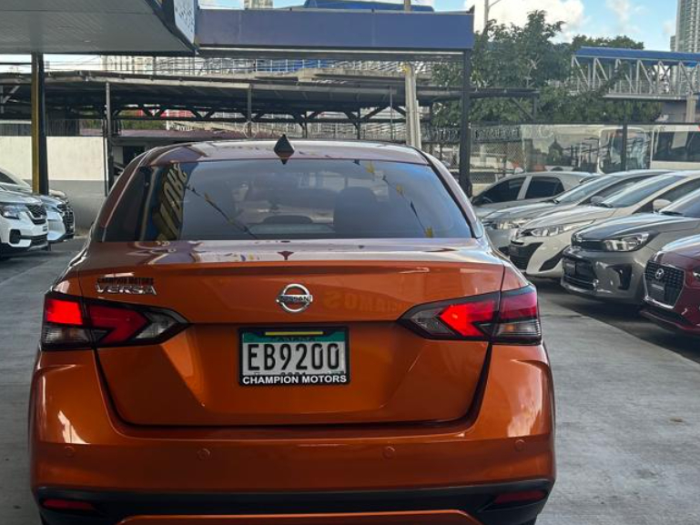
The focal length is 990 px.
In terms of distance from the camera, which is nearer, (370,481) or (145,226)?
(370,481)

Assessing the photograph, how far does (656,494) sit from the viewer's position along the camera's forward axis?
4475mm

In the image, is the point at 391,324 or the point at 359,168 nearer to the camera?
the point at 391,324

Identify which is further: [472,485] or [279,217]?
[279,217]

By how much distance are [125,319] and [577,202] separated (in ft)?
36.0

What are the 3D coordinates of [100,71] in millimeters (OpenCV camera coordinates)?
(-6870, -5259, 27140)

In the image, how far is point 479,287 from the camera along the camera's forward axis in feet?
10.3

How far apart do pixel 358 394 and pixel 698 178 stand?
392 inches

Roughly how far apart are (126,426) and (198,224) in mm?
880

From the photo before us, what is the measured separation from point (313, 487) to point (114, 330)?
77cm

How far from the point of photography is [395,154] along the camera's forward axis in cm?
424

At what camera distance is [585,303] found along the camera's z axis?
11022 millimetres

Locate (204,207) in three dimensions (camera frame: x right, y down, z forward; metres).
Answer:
(-0.54, -0.20, 3.65)

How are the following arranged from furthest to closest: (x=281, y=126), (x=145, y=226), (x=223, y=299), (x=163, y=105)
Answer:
(x=281, y=126) > (x=163, y=105) > (x=145, y=226) > (x=223, y=299)

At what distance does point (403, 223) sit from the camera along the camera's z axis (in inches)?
144

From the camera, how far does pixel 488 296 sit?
313 centimetres

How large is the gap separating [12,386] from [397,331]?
13.4ft

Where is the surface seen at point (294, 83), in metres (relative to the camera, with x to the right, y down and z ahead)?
(-1.55, -4.93, 27.48)

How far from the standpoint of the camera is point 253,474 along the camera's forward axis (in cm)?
292

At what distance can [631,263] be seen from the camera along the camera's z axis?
370 inches

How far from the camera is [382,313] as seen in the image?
3.00 meters

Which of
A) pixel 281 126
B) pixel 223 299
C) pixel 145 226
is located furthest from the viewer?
pixel 281 126

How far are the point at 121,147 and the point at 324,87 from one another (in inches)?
247
